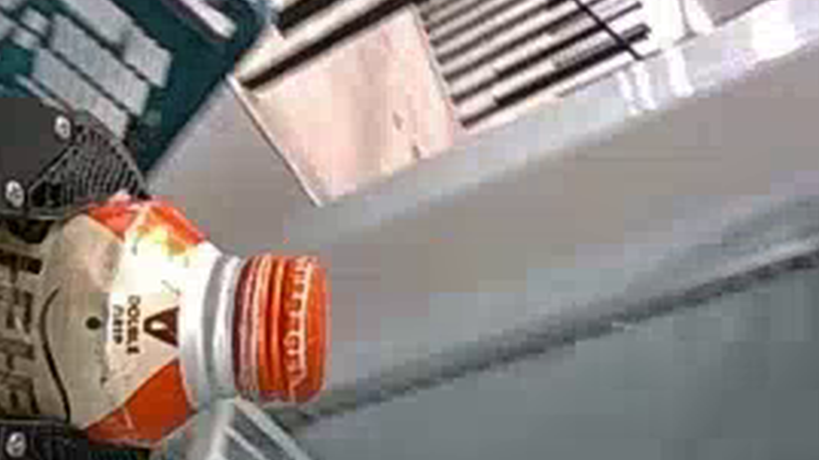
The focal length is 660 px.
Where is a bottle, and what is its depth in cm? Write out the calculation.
Position in the image: (86, 321)
Opposite edges: (65, 223), (65, 421)
Size in pixels = 421 - 223 = 198 px
Real size ≈ 4.4 cm
Distance = focal length · real size / size in pixels = 660 · 4.4 / 198 = 14.7 cm
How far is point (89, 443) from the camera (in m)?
0.155
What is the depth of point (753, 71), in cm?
21.8
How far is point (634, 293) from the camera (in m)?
0.286
